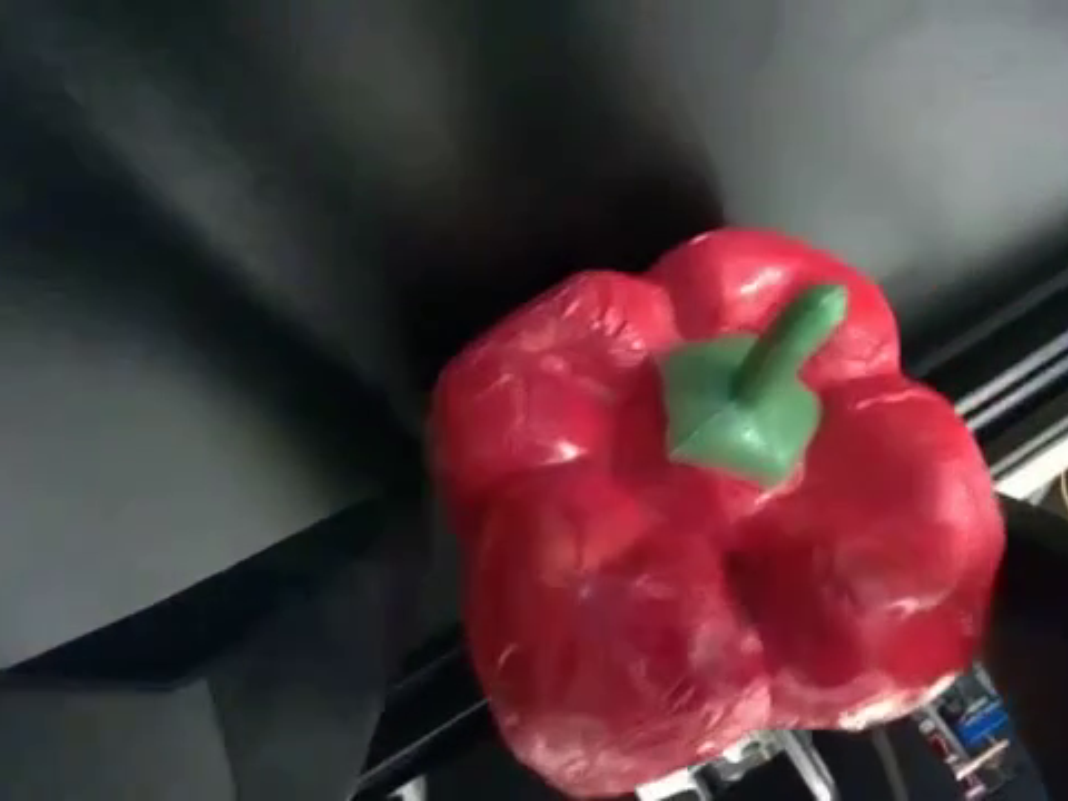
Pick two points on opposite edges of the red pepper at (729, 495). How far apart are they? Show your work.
Physical span: about 6.2 cm
Edge pixels: (468, 567), (966, 430)
Span in the image = sqrt((966 - 468)^2 + (567 - 430)^2) = 517 px
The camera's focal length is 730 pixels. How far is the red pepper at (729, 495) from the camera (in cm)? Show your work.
Depth = focal length * physical span / span in the image = 730 * 6.2 / 517 = 8.8 cm
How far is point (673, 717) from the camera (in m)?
0.076
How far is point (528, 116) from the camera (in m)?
0.098
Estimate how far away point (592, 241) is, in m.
0.118
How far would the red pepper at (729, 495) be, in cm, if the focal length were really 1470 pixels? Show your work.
Depth = focal length * physical span / span in the image = 1470 * 6.2 / 517 = 17.6 cm
